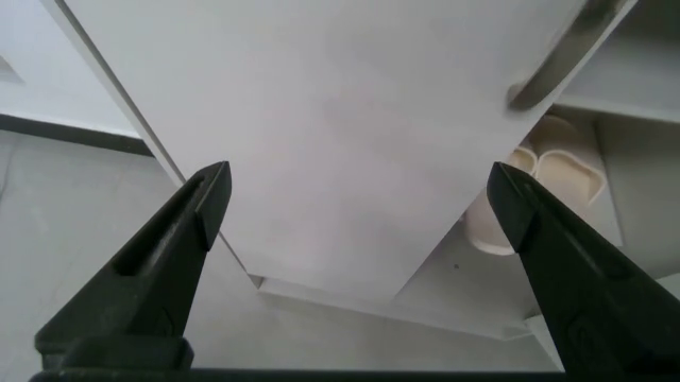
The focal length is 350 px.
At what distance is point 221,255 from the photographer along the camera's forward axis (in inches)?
28.64

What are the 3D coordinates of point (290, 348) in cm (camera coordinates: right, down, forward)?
(-8.8, 29.3, 64.5)

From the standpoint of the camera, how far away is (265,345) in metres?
0.647

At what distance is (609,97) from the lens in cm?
27.4

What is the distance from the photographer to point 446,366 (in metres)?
0.635

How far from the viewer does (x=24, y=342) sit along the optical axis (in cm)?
65.7

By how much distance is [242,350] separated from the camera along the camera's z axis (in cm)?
64.5

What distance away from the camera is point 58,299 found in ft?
2.267

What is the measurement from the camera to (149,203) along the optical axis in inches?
30.29

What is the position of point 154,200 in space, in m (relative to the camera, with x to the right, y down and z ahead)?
(-0.411, 0.020, 0.779)

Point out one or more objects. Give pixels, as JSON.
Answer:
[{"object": "white slippers", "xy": [537, 174]}]

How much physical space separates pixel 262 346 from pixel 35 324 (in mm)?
447
